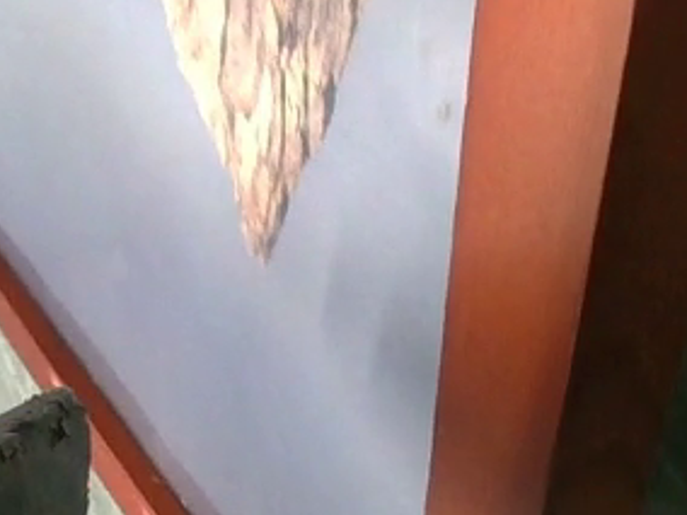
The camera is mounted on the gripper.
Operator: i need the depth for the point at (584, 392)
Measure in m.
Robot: 0.119 meters.
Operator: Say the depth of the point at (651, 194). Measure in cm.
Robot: 10.8 centimeters.
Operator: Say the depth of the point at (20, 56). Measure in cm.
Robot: 29.5 centimeters.
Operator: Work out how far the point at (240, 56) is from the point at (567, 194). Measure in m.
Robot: 0.100 meters.
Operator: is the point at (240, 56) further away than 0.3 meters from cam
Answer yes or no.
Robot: No.
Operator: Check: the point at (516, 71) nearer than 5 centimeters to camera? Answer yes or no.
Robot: No.
